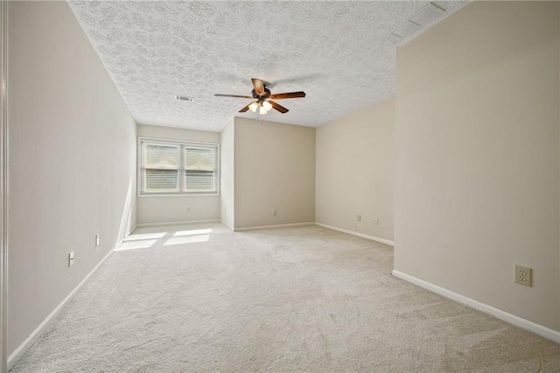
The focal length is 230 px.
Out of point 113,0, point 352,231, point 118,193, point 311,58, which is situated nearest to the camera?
point 113,0

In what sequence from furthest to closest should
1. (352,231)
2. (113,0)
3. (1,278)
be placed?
(352,231) > (113,0) > (1,278)

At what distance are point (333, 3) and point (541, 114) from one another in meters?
1.71

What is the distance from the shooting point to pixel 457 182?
199cm

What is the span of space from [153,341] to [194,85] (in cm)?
320

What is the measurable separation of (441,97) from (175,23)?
8.38 ft

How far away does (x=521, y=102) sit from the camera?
163 cm

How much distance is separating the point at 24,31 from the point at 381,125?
4.39 metres

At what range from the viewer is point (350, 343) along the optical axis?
4.73 ft

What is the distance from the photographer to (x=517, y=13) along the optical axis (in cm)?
166

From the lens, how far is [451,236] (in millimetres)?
2037

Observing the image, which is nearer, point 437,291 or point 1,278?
point 1,278

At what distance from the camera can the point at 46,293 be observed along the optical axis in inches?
63.2

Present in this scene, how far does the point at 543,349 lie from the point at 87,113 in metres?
4.08

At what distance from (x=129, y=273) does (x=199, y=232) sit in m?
2.32

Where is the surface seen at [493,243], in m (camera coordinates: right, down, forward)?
(1.66, 0.45, 1.77)

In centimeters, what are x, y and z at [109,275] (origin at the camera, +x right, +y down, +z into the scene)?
(-190, 99, 254)

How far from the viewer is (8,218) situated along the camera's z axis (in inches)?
48.6

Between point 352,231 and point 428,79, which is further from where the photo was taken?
point 352,231

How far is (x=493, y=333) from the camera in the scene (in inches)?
61.1

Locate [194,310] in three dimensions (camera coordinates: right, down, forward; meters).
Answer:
(-0.69, 1.00, 1.83)

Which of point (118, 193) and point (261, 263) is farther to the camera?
point (118, 193)

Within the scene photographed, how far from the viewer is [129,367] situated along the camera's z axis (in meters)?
1.24
